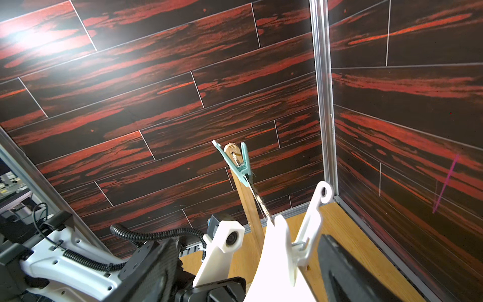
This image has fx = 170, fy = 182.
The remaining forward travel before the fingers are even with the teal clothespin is 14.3 cm.
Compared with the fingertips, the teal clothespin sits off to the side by 0.5 cm to the left.
